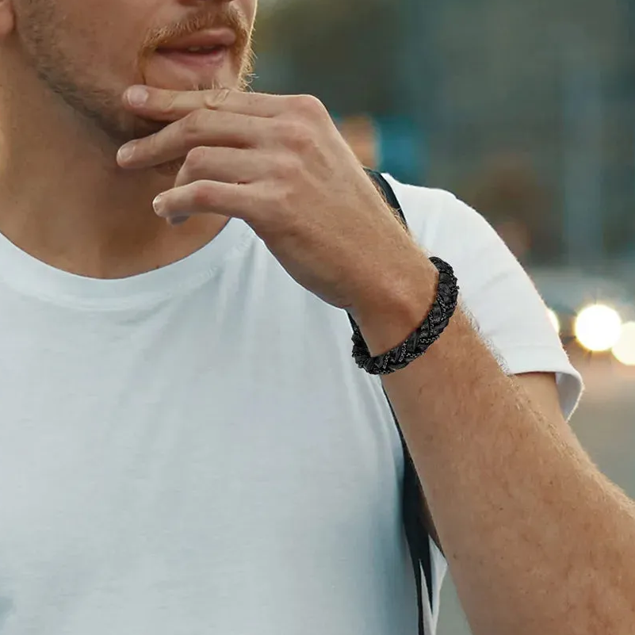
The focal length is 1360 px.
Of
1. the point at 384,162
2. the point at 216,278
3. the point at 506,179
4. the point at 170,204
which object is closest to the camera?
the point at 170,204

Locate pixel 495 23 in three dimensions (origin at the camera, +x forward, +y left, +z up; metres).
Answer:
(58.34, -7.57, 12.53)

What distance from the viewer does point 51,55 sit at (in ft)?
6.76

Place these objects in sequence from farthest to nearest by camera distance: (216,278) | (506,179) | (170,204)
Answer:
(506,179), (216,278), (170,204)

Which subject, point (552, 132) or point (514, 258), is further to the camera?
point (552, 132)

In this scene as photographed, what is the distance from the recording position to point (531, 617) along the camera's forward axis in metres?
1.72

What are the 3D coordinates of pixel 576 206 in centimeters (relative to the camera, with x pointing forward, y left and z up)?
(5689, -1079, 462)

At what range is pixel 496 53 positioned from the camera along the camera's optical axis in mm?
59011

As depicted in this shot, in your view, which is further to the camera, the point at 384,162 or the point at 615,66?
the point at 615,66

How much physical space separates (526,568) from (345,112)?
60993 millimetres

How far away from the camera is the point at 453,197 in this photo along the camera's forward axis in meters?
2.06

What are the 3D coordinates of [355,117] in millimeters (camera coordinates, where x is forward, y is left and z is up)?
(56358, -1569, 8247)

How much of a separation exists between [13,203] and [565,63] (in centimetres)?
5801

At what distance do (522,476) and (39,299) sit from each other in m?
0.78

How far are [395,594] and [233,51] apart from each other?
0.81 m

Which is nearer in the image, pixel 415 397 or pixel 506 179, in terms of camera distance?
pixel 415 397

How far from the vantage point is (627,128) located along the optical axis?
2297 inches

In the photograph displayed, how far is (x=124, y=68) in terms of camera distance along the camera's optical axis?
195 cm

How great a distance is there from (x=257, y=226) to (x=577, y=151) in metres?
57.7

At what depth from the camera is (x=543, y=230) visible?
5710cm

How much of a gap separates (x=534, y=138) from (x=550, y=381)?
5871 centimetres

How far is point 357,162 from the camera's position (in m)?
1.76

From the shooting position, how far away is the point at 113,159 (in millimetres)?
2100
